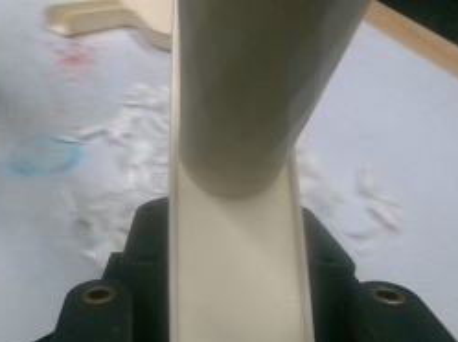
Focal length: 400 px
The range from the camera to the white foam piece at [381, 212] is 277 millimetres.
